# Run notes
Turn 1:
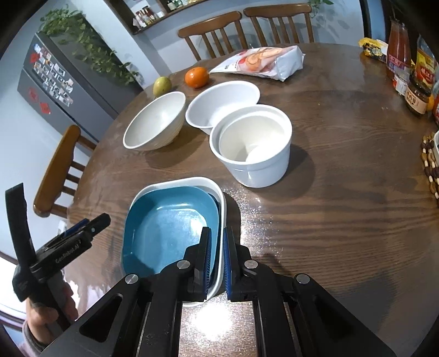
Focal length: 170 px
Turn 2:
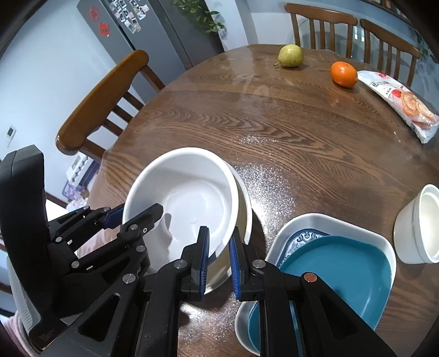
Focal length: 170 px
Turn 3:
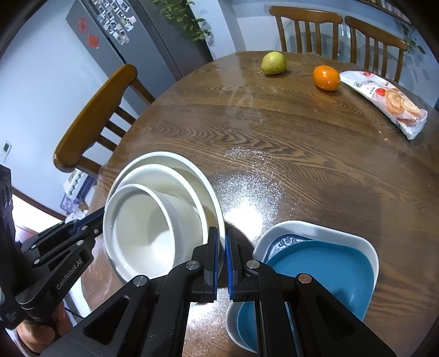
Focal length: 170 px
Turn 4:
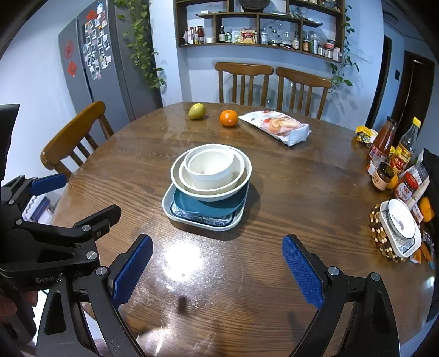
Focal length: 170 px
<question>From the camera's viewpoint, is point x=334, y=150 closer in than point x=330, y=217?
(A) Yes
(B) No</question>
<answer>B</answer>
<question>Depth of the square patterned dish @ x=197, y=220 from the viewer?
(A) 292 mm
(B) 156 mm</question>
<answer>A</answer>
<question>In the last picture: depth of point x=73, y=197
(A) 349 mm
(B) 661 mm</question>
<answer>A</answer>
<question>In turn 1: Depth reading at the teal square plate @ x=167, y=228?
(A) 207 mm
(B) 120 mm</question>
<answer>A</answer>
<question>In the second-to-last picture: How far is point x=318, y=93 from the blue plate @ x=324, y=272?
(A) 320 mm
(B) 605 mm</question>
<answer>A</answer>
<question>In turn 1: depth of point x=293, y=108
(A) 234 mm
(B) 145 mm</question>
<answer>A</answer>
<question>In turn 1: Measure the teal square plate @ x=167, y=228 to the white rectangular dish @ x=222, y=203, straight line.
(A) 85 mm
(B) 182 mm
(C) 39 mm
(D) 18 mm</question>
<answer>A</answer>
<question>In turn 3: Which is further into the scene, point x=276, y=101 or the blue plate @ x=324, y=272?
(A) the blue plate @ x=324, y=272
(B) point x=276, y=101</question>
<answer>B</answer>
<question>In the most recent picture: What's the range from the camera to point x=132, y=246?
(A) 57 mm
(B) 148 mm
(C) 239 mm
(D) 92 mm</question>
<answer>D</answer>
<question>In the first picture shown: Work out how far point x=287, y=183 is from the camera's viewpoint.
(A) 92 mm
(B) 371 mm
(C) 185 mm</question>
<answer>C</answer>
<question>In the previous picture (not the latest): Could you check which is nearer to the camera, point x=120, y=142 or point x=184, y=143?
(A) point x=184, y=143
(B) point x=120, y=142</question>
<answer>A</answer>
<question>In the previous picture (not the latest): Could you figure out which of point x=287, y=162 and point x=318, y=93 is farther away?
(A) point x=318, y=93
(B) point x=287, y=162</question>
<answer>A</answer>
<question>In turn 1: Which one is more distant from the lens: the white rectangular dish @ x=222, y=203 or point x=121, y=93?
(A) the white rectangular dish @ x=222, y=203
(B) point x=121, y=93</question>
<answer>B</answer>
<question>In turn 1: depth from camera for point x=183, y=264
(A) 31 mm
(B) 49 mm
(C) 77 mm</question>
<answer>C</answer>
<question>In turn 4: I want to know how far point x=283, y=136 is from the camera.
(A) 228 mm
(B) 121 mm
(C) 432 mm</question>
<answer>C</answer>
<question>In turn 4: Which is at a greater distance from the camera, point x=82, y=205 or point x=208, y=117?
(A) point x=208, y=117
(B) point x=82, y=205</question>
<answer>A</answer>
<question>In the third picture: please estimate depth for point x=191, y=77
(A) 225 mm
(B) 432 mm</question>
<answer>B</answer>
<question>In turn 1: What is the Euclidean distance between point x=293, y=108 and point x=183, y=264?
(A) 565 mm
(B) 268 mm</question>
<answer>B</answer>
